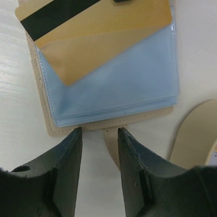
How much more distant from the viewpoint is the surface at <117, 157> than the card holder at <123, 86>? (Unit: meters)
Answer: 0.031 m.
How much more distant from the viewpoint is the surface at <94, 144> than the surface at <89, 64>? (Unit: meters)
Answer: 0.031 m.
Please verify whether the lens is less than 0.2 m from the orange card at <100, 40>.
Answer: Yep.
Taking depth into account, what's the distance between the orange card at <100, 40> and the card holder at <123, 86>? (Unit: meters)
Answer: 0.035 m.
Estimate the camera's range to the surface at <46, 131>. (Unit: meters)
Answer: 0.144 m.
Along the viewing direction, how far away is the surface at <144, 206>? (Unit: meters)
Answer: 0.061 m.
